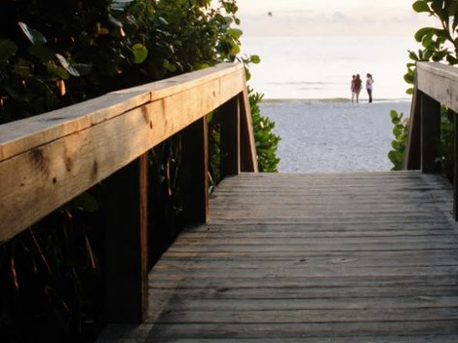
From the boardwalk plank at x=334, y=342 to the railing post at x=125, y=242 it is 0.87 m.
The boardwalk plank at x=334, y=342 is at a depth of 3.24 m.
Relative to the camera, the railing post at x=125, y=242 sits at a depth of 3.34 m.
